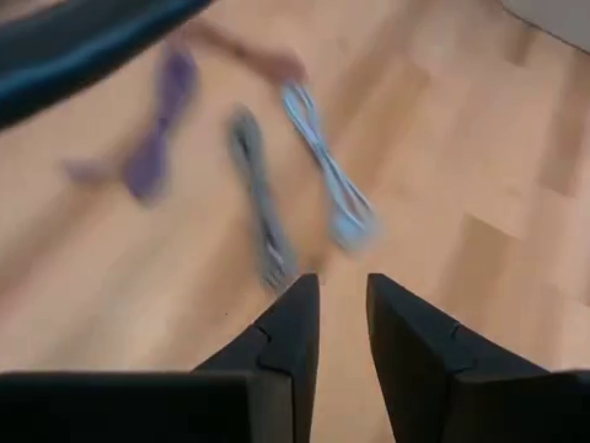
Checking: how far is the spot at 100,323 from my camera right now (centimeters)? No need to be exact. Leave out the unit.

28

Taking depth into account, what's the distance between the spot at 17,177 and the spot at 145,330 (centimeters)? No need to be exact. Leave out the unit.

16

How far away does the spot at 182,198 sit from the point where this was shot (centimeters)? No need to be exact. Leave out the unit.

33

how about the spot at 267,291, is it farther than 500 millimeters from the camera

no

